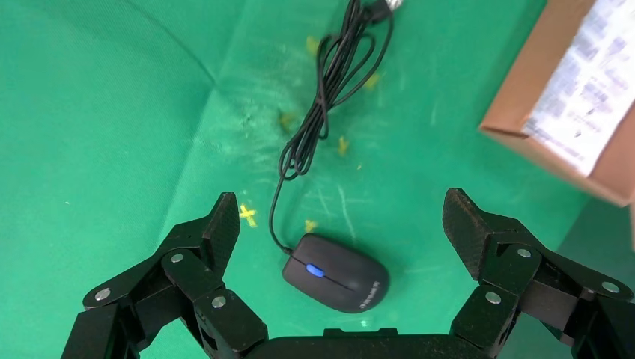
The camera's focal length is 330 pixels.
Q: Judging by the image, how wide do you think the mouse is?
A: 6.1 cm, roughly.
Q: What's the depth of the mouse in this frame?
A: Estimated at 30.4 cm.
